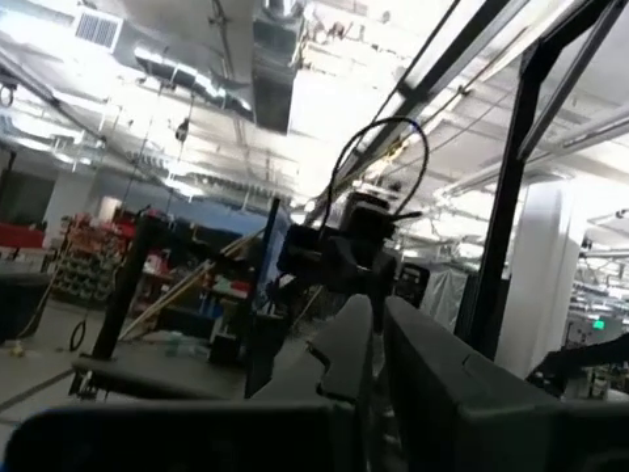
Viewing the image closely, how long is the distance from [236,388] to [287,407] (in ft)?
3.858

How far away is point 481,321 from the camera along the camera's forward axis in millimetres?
664

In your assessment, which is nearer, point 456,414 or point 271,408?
point 271,408

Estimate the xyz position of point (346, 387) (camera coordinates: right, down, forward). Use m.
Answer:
(0.005, 0.022, 0.060)

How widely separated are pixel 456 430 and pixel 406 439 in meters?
0.027

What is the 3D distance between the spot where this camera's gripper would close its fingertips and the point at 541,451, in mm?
72

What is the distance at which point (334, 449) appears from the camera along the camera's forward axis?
0.116 feet

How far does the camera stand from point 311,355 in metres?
0.071

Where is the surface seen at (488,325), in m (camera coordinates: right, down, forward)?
(0.280, 0.144, 0.664)

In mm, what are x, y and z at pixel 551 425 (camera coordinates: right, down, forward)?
(21, 17, 35)

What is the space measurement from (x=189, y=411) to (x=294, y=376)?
0.100 ft

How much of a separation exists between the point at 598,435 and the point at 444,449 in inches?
1.22

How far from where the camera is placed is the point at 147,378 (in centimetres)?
107.9

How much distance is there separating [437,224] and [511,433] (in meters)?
4.756

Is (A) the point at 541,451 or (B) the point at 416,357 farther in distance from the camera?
(B) the point at 416,357

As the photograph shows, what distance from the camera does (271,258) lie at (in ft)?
3.757

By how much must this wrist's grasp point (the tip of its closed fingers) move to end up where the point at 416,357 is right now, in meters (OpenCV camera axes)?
(0.001, 0.001, -0.036)

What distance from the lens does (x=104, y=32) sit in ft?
11.980

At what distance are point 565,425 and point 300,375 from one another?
0.039 meters

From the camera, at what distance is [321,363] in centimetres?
6.9

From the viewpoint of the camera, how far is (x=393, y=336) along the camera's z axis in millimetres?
87

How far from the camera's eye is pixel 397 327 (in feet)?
0.277

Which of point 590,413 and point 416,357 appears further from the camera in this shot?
point 416,357
